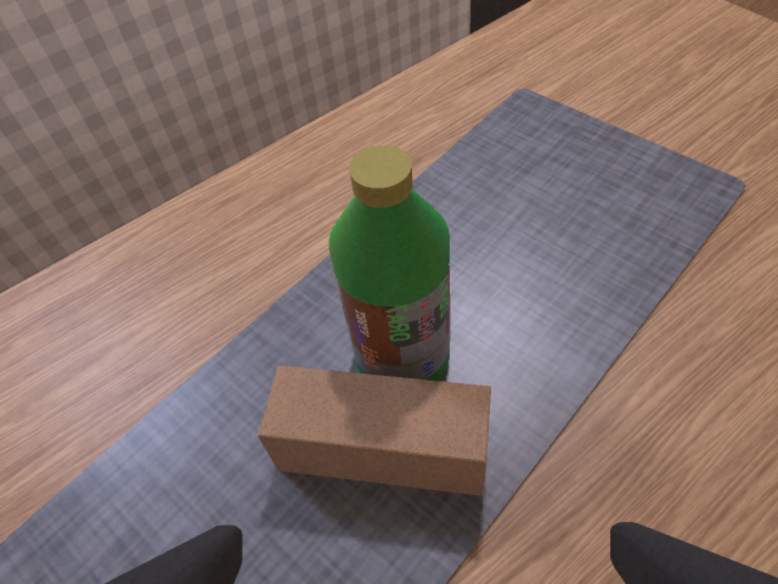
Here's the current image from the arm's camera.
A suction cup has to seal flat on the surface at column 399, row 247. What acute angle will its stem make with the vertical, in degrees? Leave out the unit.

60

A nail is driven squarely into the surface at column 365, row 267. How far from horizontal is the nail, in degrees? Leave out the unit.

30

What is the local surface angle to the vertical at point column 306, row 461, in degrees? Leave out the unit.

0

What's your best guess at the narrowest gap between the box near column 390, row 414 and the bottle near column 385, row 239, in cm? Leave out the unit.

1.5

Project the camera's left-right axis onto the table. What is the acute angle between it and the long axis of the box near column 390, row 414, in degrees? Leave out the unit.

9

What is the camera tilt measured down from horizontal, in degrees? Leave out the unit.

53

